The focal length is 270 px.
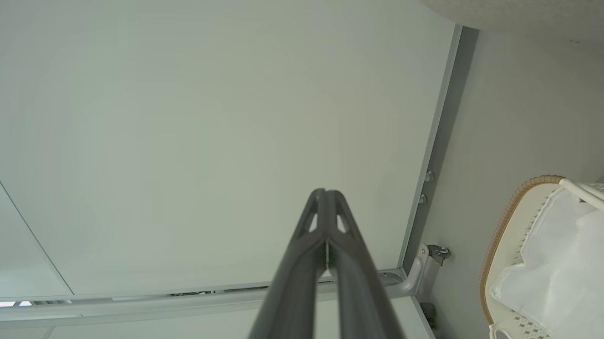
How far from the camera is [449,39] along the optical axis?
62.0cm

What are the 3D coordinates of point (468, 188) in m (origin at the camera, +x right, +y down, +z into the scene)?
(0.441, 0.051, 0.689)

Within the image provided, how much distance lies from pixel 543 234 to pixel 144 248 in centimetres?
99.9

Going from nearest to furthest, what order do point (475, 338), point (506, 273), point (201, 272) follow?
1. point (506, 273)
2. point (475, 338)
3. point (201, 272)

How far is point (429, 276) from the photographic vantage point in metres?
0.89

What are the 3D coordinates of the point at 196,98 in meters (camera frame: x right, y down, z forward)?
(-0.251, -0.169, 0.663)

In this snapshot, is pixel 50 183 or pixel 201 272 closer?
pixel 50 183

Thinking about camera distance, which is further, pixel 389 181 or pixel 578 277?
pixel 389 181

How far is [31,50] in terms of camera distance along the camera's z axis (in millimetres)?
585

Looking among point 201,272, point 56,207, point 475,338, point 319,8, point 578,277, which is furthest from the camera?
point 201,272

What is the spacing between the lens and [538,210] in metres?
0.38

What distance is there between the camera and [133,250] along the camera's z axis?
2.840ft

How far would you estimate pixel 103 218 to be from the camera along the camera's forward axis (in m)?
0.80

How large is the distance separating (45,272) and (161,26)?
824 millimetres

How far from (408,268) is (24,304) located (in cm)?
129.9

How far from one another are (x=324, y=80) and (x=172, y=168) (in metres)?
0.46

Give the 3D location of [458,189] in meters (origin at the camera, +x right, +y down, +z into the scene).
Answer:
(0.440, 0.057, 0.738)

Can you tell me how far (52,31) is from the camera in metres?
0.57

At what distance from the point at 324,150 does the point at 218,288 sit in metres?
0.65

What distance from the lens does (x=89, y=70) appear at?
0.61m

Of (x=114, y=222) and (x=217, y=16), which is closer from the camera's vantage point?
(x=217, y=16)

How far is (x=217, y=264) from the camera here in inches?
36.41

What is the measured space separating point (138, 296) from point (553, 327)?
3.763ft
